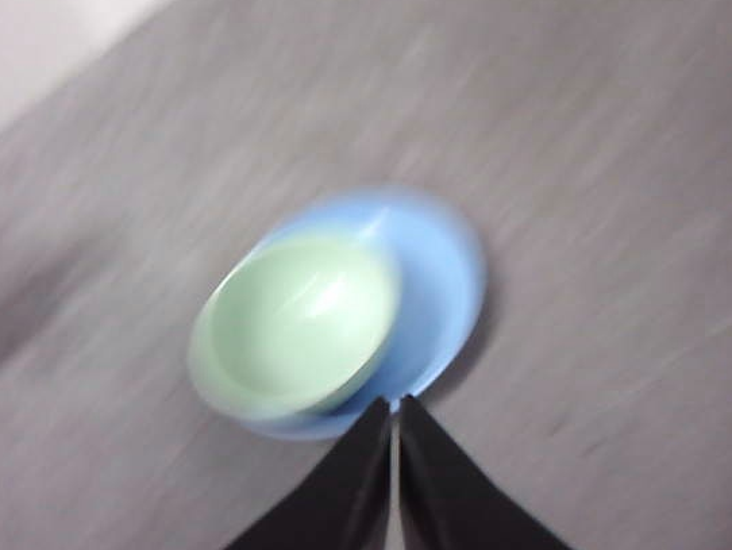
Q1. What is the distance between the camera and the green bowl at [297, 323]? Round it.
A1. 46 centimeters

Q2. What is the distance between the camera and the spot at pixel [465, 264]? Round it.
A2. 44 centimeters

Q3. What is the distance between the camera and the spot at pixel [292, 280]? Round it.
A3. 46 centimeters

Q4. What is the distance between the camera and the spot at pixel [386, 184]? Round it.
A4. 55 centimeters

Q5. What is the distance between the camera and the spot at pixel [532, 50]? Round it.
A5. 63 centimeters

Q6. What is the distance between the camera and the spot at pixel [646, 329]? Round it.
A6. 40 centimeters

